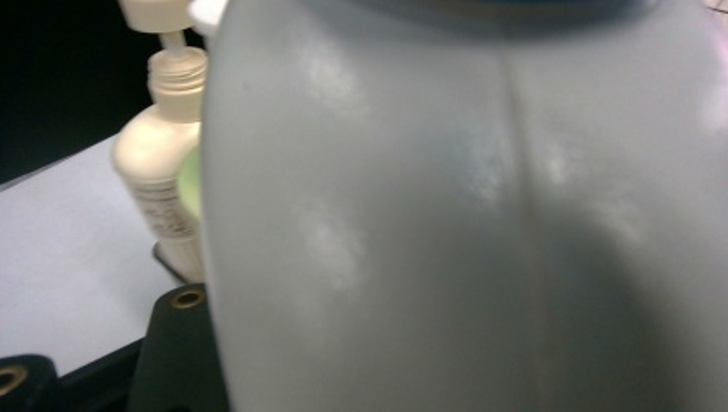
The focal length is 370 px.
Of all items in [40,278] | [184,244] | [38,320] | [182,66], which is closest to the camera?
[182,66]

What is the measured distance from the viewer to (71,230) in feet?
1.22

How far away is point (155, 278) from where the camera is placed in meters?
0.34

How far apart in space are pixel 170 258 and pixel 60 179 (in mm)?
278

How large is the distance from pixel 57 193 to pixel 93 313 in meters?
0.17

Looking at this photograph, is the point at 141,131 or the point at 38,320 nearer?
the point at 141,131

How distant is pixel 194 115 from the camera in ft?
0.65

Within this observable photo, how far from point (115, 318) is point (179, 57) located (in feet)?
0.79

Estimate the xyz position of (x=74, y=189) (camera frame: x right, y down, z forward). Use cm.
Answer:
(-32.0, -1.9, 41.0)

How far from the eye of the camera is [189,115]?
0.648 feet

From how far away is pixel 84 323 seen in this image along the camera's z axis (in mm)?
311

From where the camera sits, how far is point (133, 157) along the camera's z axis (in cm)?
19.9

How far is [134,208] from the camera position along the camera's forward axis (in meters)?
0.40

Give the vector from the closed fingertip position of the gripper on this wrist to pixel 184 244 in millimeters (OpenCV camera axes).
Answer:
(-121, 16, 122)

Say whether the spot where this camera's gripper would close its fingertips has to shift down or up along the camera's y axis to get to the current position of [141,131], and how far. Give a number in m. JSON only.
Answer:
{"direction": "up", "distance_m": 0.049}

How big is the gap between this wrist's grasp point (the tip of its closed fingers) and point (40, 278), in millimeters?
381

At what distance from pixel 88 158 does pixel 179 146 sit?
338mm

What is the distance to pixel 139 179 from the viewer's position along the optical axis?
0.20 meters

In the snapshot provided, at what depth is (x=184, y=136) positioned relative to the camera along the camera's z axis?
0.650 feet

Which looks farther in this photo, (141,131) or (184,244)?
(184,244)

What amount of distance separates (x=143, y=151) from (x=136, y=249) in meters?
0.21

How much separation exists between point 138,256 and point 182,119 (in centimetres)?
22.0

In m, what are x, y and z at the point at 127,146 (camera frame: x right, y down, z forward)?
(-0.127, -0.033, 0.201)

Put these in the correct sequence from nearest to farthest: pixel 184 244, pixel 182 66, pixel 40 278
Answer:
pixel 182 66, pixel 184 244, pixel 40 278

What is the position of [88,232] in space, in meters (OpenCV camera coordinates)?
(-0.277, 0.026, 0.373)

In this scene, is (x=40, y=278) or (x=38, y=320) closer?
(x=38, y=320)
